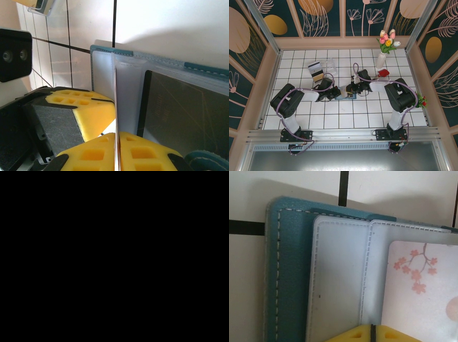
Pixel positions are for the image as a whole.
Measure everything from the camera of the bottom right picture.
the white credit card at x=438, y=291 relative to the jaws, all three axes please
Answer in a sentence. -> My fingers reach the white credit card at x=438, y=291 once I move 29 millimeters right, 20 millimeters up and 7 millimeters forward.
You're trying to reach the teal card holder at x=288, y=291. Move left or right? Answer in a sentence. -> The teal card holder at x=288, y=291 lies to the gripper's left.
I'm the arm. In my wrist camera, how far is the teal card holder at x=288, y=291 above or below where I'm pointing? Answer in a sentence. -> From the hand camera's perspective, the teal card holder at x=288, y=291 is offset from the gripper centerline by 34 millimeters up.
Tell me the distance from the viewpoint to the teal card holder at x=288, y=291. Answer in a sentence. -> The camera sees the teal card holder at x=288, y=291 at a depth of 66 millimeters.
